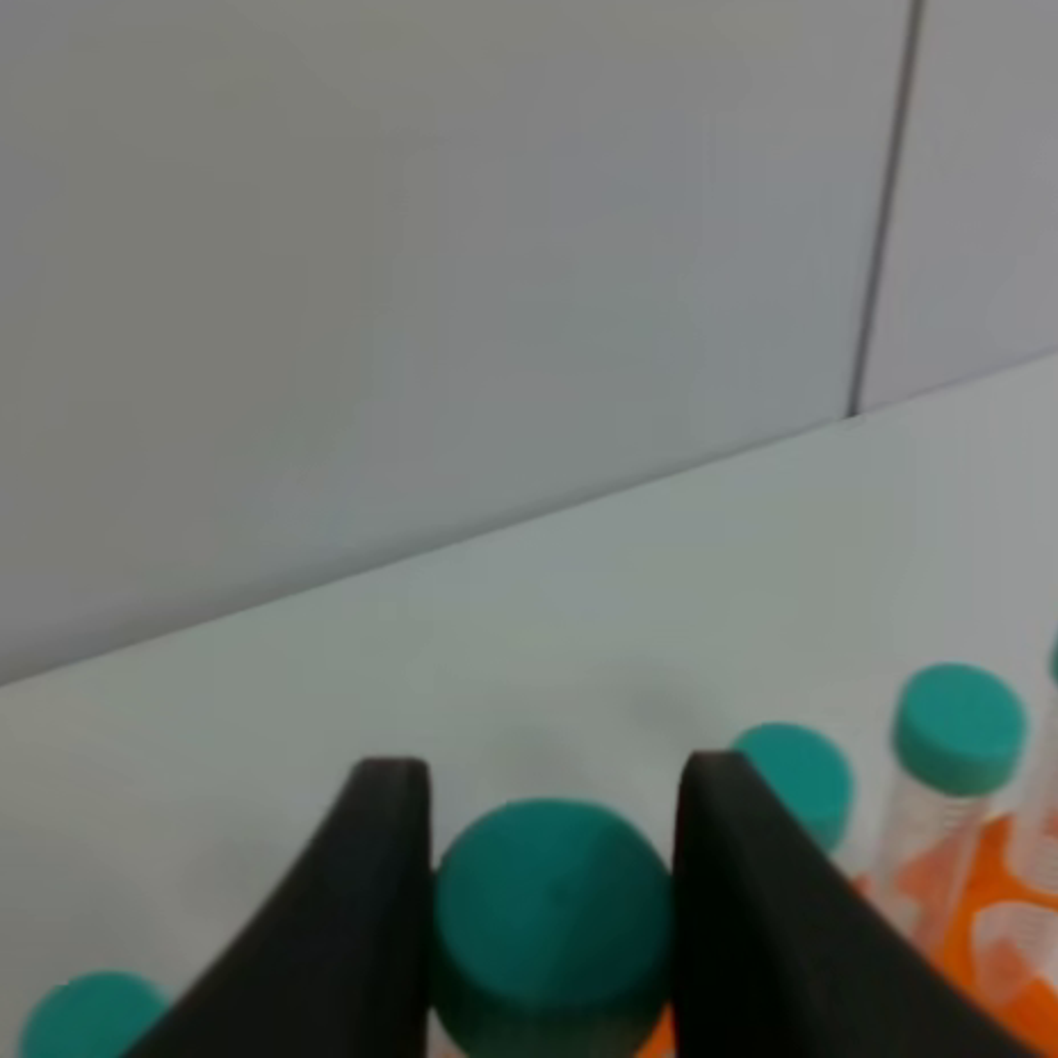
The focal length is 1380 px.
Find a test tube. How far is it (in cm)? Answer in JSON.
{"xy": [555, 917], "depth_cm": 10.9}
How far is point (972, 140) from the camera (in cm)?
39.9
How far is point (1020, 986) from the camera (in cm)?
28.3
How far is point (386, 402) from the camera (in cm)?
36.6
